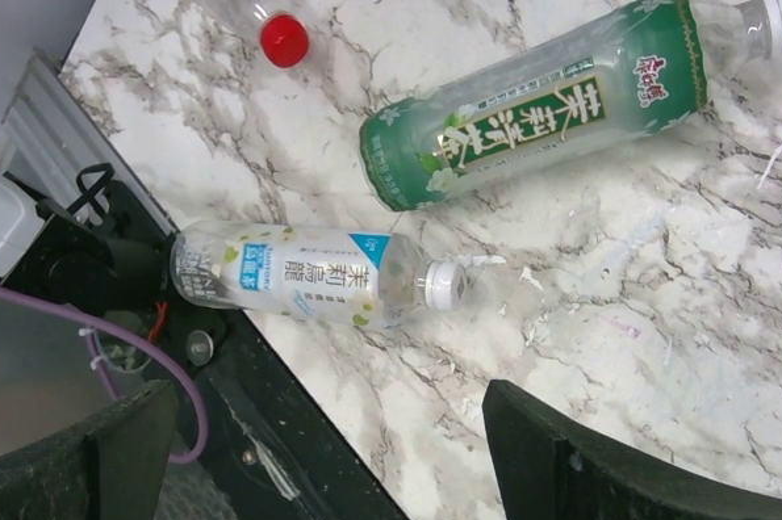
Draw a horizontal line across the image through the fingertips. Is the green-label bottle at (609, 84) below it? no
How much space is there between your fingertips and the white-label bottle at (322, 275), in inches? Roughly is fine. 8
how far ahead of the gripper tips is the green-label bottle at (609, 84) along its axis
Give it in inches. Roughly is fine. 7
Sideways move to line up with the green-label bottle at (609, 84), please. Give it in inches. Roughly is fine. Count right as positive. 5
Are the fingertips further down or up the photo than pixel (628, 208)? down
